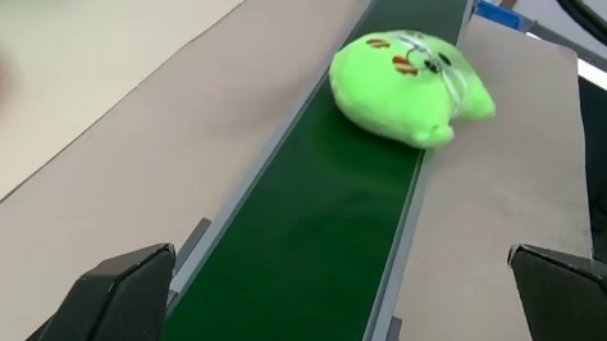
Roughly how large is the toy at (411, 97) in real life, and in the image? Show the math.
Physical size ~ 7.7 cm
Opposite edges: (373, 32), (440, 145)
Apparent size = sqrt((440 - 373)**2 + (145 - 32)**2) = 131 px
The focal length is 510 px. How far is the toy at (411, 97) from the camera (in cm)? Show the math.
Distance from the camera = focal length * physical size / apparent size = 510 * 7.7 / 131 = 30.0 cm
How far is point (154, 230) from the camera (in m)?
0.32
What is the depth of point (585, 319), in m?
0.08
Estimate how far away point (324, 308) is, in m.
0.22
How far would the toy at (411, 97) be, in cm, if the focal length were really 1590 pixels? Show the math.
Distance from the camera = focal length * physical size / apparent size = 1590 * 7.7 / 131 = 93.5 cm
